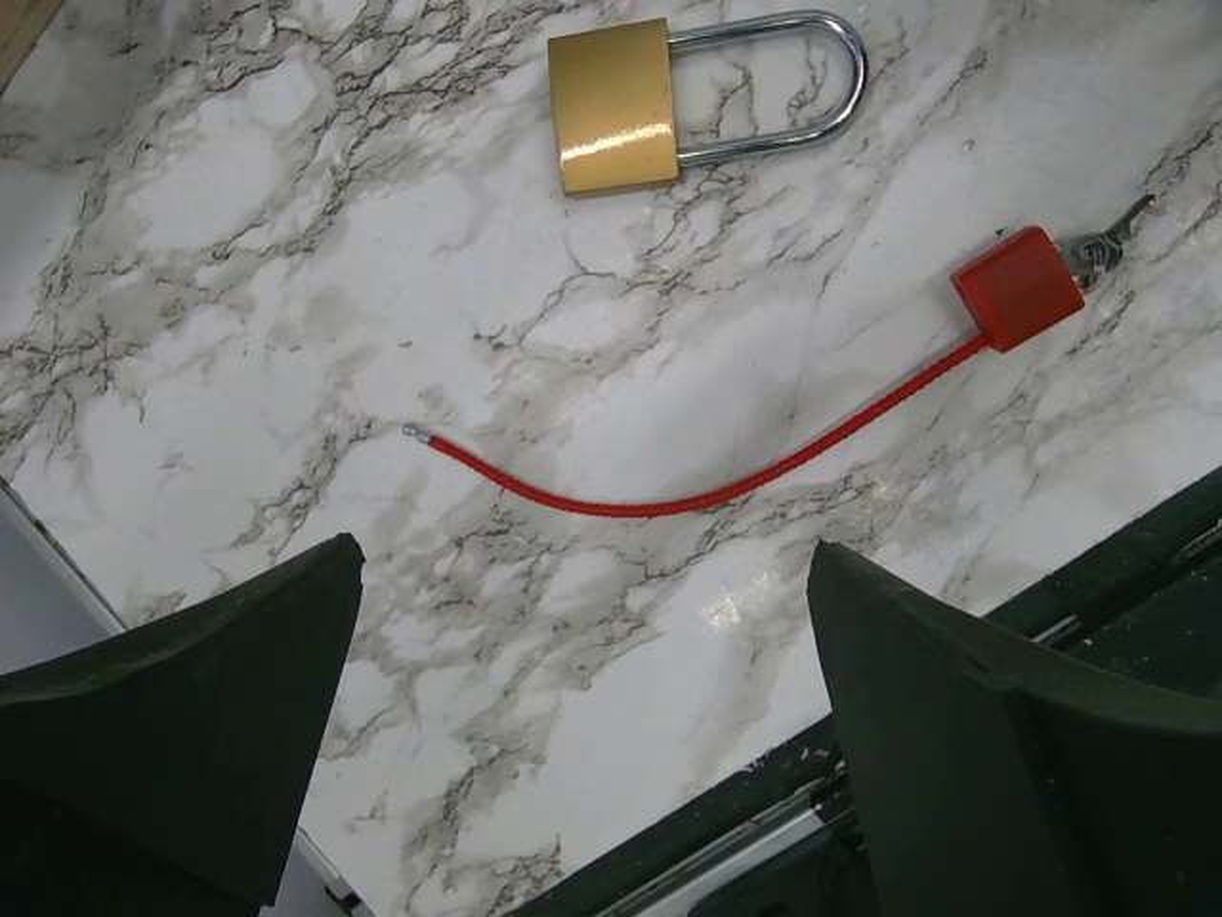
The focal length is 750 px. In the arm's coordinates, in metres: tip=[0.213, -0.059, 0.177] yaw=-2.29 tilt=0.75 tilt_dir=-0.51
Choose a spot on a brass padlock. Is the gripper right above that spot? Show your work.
Brass padlock: pixel (613, 104)
Spot straight below the gripper: (679, 453)
Error right in the picture ≈ -0.022 m
Error up in the picture ≈ 0.132 m
Picture right, in the arm's axes = (cos(yaw), sin(yaw)) = (cos(-2.29), sin(-2.29)) = (-0.659, -0.752)
Picture up, in the arm's axes = (-sin(yaw), cos(yaw)) = (0.752, -0.659)
Move = error right · picture right + error up · picture up = -0.022 · (-0.659, -0.752) + 0.132 · (0.752, -0.659) = (0.114, -0.070) m
New position = tip + move = (0.213, -0.059) + (0.114, -0.070) = (0.327, -0.129) m
Length of the move = √(0.114² + (-0.070)²) = 0.134 m
Lined up (within 0.02 m)? 0.134 ≥ 0.02, so no
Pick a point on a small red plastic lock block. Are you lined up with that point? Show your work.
Small red plastic lock block: pixel (1020, 287)
Spot straight below the gripper: (679, 453)
Error right in the picture ≈ 0.120 m
Error up in the picture ≈ 0.063 m
Picture right, in the arm's axes = (cos(yaw), sin(yaw)) = (cos(-2.29), sin(-2.29)) = (-0.659, -0.752)
Picture up, in the arm's axes = (-sin(yaw), cos(yaw)) = (0.752, -0.659)
Move = error right · picture right + error up · picture up = 0.120 · (-0.659, -0.752) + 0.063 · (0.752, -0.659) = (-0.032, -0.132) m
New position = tip + move = (0.213, -0.059) + (-0.032, -0.132) = (0.181, -0.191) m
Length of the move = √((-0.032)² + (-0.132)²) = 0.136 m
Lined up (within 0.02 m)? 0.136 ≥ 0.02, so no
